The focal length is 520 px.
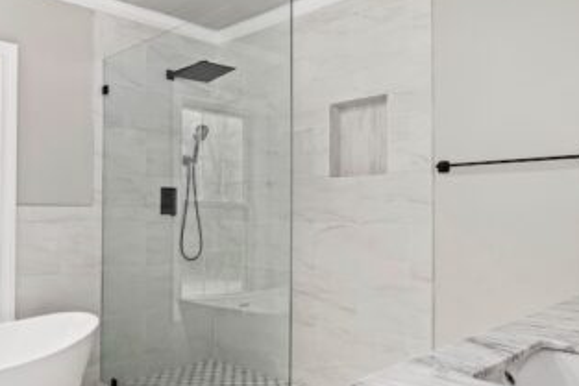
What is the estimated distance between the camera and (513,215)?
258 centimetres

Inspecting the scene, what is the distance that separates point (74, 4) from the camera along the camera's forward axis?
3.10 metres

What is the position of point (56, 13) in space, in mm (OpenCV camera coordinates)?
(-1359, -1035, 3012)

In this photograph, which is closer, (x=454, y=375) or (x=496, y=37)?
(x=454, y=375)

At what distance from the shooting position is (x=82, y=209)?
9.98 ft

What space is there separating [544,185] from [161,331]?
212 cm

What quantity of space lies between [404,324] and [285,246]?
2.71 ft

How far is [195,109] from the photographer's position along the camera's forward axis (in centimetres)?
299

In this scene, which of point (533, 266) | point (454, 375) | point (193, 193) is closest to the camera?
point (454, 375)

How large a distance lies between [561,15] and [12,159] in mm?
2710

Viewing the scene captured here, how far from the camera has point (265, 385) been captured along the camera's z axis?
279 centimetres

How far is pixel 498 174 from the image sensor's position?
2641mm

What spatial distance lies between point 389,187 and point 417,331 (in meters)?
0.80

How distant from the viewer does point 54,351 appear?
195cm

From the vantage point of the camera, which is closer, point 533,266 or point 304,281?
point 533,266

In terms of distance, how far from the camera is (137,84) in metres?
3.13

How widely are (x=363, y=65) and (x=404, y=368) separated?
240cm

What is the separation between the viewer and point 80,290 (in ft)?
9.80

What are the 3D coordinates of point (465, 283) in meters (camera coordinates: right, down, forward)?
(0.85, 0.46, 2.70)

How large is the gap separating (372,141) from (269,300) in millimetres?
1156

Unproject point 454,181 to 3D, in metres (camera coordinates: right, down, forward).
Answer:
(0.80, -0.04, 2.79)

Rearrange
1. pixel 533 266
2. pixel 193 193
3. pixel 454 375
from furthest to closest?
pixel 193 193 > pixel 533 266 > pixel 454 375

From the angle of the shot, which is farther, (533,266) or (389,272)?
(389,272)
